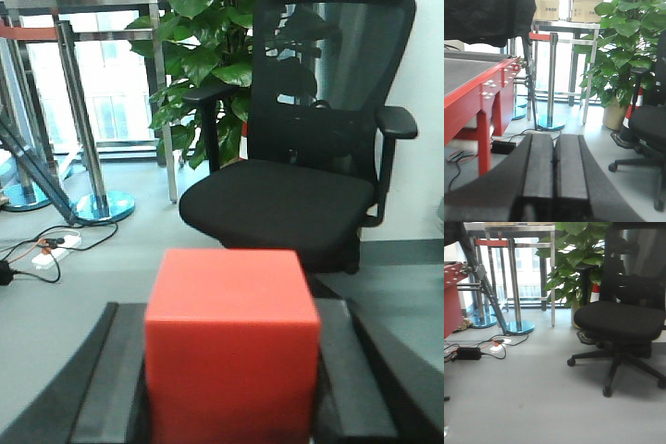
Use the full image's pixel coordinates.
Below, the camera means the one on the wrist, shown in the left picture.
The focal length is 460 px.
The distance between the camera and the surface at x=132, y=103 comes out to two hundred sixty-one centimetres.
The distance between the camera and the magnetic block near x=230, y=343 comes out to eight centimetres.
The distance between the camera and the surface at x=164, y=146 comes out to two hundred thirteen centimetres.
